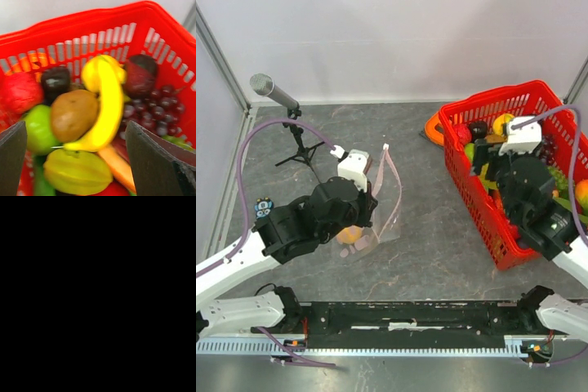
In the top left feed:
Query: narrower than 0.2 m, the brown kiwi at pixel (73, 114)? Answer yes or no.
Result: Yes.
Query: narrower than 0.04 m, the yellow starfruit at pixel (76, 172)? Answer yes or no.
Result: No.
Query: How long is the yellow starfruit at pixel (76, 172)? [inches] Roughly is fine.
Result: 4 in.
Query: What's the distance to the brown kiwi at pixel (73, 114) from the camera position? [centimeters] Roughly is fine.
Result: 28 cm.
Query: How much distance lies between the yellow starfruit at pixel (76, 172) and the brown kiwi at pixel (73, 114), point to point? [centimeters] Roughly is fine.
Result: 8 cm.
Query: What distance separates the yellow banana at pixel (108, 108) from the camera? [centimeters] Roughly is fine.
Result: 29 cm.
